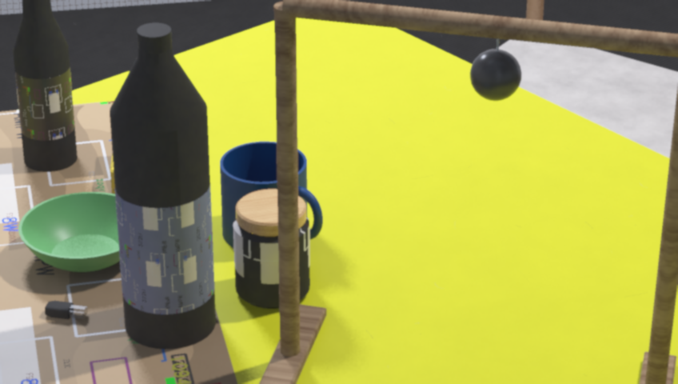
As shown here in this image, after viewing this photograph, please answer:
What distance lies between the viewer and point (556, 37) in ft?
4.640

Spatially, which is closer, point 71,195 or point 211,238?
point 211,238

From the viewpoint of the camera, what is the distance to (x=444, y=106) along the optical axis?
210.1 cm

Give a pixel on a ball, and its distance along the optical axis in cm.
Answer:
[496,74], 143.1 cm

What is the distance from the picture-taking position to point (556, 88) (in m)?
2.817

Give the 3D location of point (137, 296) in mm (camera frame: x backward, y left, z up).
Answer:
(-1646, 189, -98)

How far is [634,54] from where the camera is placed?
3991mm

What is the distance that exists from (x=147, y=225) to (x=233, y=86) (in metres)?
0.573

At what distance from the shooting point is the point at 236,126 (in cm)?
205.6

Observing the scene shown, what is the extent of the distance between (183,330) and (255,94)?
53.1cm

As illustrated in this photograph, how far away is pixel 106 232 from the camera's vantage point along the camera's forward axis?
6.025ft

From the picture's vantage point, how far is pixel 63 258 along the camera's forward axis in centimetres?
173.6

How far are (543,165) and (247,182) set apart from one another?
1.251 ft

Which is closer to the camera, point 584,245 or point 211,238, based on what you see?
point 211,238

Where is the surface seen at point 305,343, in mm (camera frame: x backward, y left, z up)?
(-1654, 31, -142)

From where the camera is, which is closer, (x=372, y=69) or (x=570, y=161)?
(x=570, y=161)

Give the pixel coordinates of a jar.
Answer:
(264, 249)

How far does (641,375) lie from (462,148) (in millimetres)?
474

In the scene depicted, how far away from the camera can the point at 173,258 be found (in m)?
1.617
